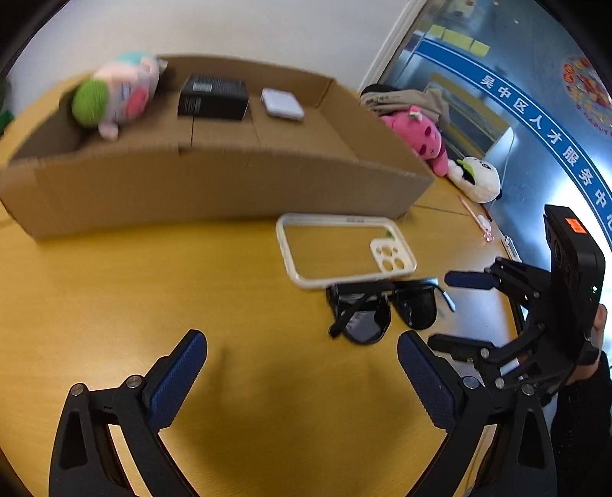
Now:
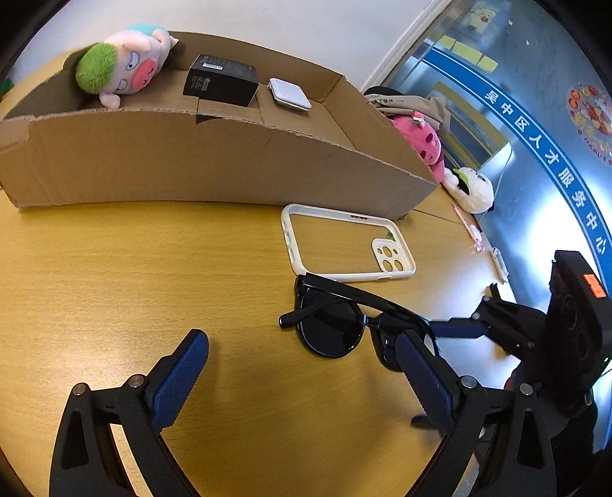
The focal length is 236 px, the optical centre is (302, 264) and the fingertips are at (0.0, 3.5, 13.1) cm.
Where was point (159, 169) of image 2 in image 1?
[157, 196]
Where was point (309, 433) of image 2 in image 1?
[322, 428]
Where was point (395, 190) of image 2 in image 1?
[391, 190]
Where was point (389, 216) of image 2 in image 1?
[388, 215]
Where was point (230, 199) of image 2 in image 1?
[227, 216]
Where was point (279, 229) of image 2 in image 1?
[275, 240]
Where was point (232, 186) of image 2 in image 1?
[227, 204]
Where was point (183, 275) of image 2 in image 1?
[186, 289]
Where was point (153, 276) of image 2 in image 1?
[160, 292]
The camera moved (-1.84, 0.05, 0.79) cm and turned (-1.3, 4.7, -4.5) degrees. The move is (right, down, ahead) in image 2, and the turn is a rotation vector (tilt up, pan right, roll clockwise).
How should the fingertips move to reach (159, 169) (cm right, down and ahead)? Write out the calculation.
Same point in image 1: (157, 196)
Lens distortion: significant, but it mostly cancels in the depth
Corrected for the turn = (157, 196) rotated by (1.3, -4.7, 4.5) degrees = (134, 173)
Shift in x = 134 - 159 = -25 px
Pixels from centre = 134 - 302 = -168 px
Depth = (focal length · move right - pixels from centre · move ahead) / shift = (236 · (-1.84) - (-168) · 0.79) / (-25) = (-434.24 - (-132.72)) / (-25) = -301.52 / (-25) = 12.1 cm
Right of the camera ≈ -9.1 cm
Down from the camera ≈ -6.0 cm
Offset = (right, down, depth) - fingertips = (-9.1, -6.0, 12.1) - (0.0, 3.5, 13.1) = (-9.1, -9.5, -1.0) cm
Would closing now pinch that exact spot? no
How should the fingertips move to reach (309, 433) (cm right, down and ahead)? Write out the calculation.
Same point in image 1: (322, 428)
Lens distortion: too large to triangulate
Depth by eye ≈ 12.3 cm
Right of the camera ≈ 0.4 cm
Down from the camera ≈ 10.8 cm
Offset = (right, down, depth) - fingertips = (0.4, 10.8, 12.3) - (0.0, 3.5, 13.1) = (0.4, 7.3, -0.8) cm
Would closing now pinch that exact spot? no
